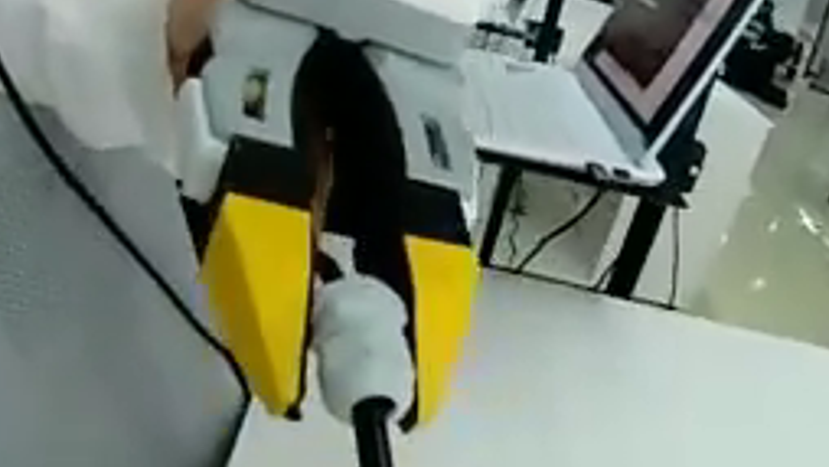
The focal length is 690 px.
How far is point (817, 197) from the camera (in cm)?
384.2
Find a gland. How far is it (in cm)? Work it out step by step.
Pixel: (360, 357)
Edges: (311, 350), (405, 343)
Span in pixels = √((405 - 311)² + (350 - 343)²) = 94 px
True span ≈ 1.9 cm
Depth = focal length · true span / span in pixels = 690 · 1.9 / 94 = 13.9 cm
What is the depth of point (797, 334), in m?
2.348
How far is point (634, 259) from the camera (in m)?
0.772
